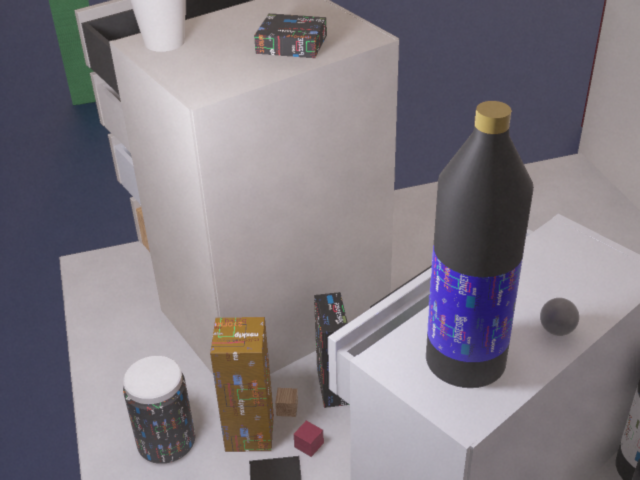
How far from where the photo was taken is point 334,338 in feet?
3.243

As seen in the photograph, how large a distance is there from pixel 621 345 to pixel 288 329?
1.708 ft

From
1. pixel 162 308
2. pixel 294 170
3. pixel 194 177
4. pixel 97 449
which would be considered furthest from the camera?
pixel 162 308

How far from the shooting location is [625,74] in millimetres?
1649

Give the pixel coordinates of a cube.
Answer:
(286, 402)

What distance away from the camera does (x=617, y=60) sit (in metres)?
1.665

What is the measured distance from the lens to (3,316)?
254.6 centimetres

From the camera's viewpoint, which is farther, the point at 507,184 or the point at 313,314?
the point at 313,314

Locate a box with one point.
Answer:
[290,35]

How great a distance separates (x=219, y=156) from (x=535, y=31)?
3229 mm

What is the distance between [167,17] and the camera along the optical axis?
3.687 ft

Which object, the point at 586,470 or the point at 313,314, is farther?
the point at 313,314

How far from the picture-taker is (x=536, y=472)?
1021 mm

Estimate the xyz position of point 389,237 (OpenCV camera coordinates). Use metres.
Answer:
(0.112, -0.004, 1.373)

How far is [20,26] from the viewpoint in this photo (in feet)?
13.730

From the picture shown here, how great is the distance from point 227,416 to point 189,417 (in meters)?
0.061

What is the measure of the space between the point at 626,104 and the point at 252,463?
3.303 feet

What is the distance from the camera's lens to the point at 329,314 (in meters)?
1.244

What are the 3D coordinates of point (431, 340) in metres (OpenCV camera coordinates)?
(0.118, 0.106, 0.901)
